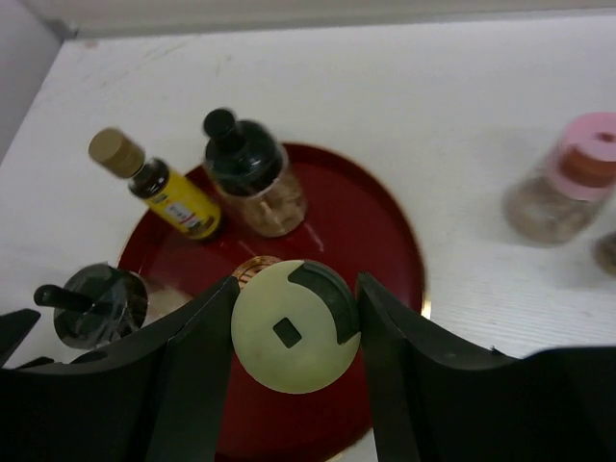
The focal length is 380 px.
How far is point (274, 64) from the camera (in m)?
0.462
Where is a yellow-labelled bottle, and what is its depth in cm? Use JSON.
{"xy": [167, 192], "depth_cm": 30.4}
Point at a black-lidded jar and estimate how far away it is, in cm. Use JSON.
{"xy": [246, 164], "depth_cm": 27.6}
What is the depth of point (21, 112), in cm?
57.4
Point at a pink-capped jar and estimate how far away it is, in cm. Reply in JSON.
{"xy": [565, 192], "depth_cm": 25.1}
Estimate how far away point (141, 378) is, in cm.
6.2
